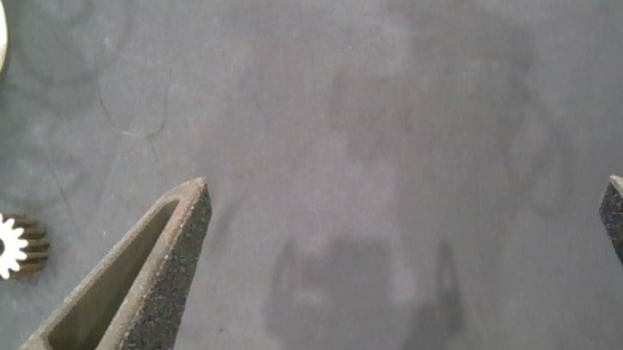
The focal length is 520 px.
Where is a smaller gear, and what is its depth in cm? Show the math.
Position in the image: (5, 246)
Opposite edges: (3, 214), (3, 278)
Apparent size = 278 - 214 = 64 px
Real size ≈ 4.0 cm
Depth = focal length × real size / apparent size = 520 × 4.0 / 64 = 32.5 cm
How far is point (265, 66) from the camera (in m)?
0.35
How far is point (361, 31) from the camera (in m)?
0.35
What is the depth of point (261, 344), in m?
0.34
